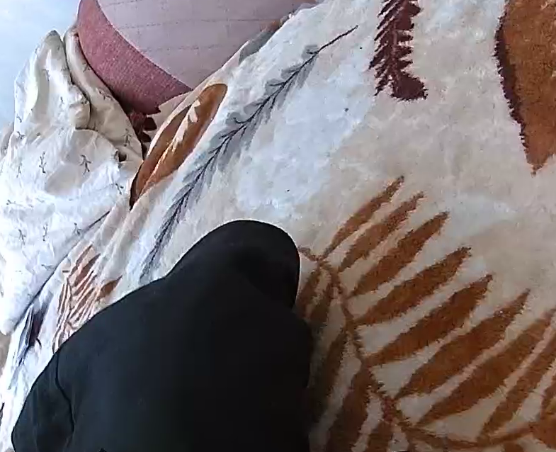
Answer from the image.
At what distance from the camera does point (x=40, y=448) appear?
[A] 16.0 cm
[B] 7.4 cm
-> A
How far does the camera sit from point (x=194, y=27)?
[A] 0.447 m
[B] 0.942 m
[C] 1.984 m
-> A
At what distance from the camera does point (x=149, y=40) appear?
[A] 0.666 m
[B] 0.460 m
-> B
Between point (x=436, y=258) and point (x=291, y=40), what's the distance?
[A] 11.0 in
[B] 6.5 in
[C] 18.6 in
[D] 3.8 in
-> A
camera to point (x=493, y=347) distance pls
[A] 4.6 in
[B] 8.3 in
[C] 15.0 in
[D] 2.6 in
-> A
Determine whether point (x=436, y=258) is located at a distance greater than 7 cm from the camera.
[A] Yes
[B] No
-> A
